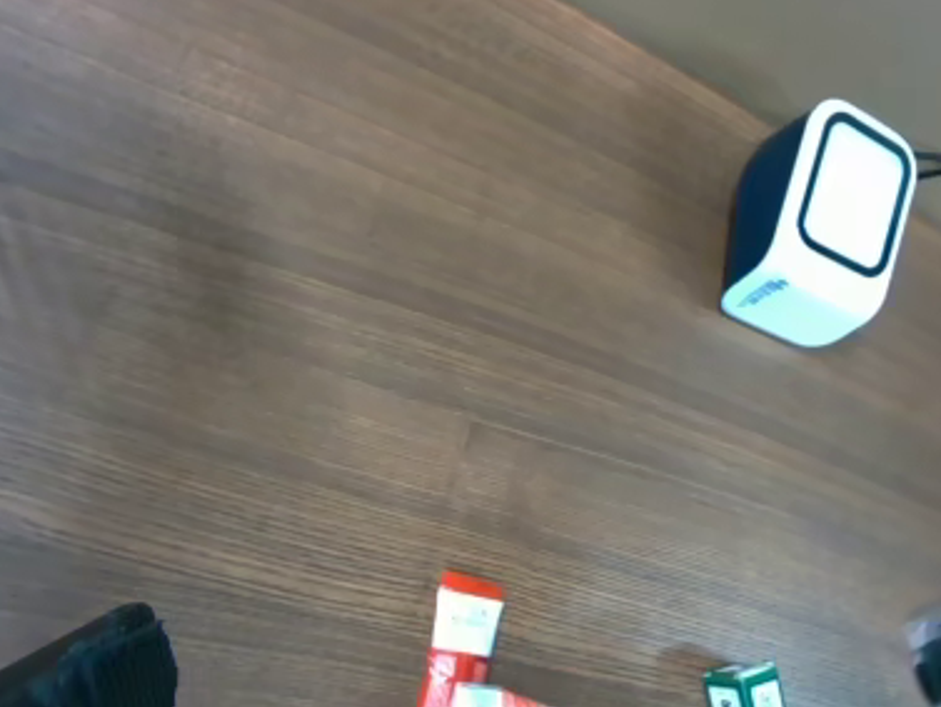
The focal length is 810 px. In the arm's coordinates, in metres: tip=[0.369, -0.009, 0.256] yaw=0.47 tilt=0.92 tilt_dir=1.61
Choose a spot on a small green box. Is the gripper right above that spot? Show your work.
Small green box: at (740, 685)
Where the gripper would land: (245, 649)
Error right in the image ≈ 0.232 m
Error up in the image ≈ -0.014 m
Image right, in the arm's axes = (cos(yaw), sin(yaw)) = (cos(0.47), sin(0.47)) = (0.892, 0.453)
Image up, in the arm's axes = (-sin(yaw), cos(yaw)) = (-0.453, 0.892)
Move = error right * image right + error up * image up = 0.232 * (0.892, 0.453) + (-0.014) * (-0.453, 0.892) = (0.213, 0.093) m
Target = tip + move = (0.369, -0.009) + (0.213, 0.093) = (0.582, 0.084) m
Distance to move = sqrt(0.213^2 + 0.093^2) = 0.232 m
Lined up (within 0.02 m)? 0.232 >= 0.02, so no
